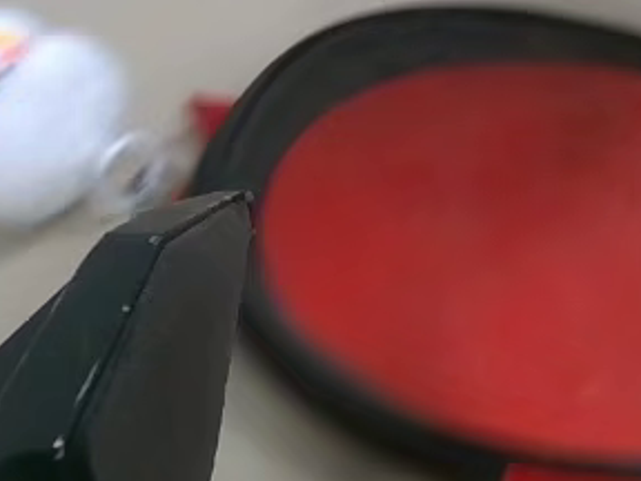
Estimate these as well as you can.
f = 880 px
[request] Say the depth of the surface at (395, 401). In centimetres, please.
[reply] 19.1 centimetres
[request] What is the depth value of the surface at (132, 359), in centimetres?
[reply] 7.1 centimetres
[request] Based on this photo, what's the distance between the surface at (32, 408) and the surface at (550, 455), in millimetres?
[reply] 137 millimetres
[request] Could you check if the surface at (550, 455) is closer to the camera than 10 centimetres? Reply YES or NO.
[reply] NO
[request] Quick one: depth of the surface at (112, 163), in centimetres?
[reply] 25.6 centimetres
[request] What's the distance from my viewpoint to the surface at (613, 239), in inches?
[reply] 8.9 inches
